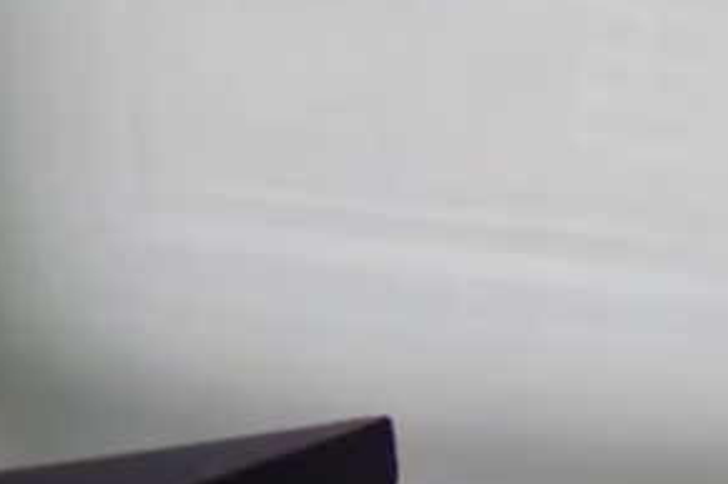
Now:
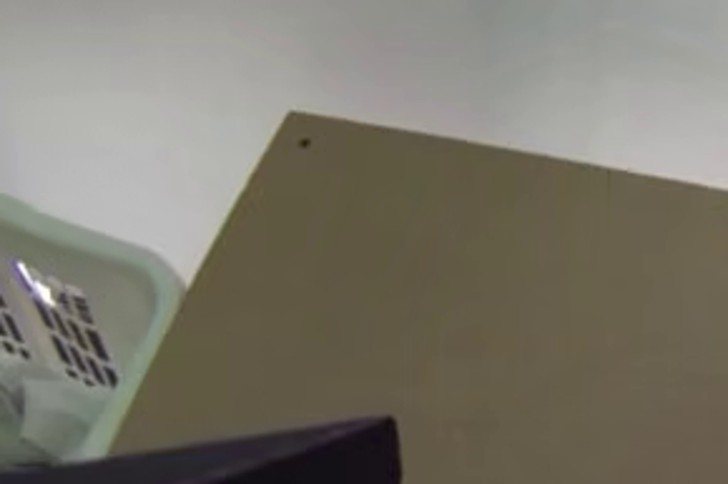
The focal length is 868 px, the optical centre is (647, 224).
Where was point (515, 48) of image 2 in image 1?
hidden
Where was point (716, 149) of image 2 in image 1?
out of view
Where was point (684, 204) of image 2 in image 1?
out of view
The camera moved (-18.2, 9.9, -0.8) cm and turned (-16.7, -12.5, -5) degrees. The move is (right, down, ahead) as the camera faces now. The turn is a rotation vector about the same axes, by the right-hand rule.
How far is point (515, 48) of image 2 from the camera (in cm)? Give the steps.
In image 1: hidden, so can't triangulate
Estimated depth: about 53.7 cm
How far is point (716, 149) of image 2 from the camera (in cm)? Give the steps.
In image 1: out of view, so can't triangulate
Estimated depth: about 57.9 cm
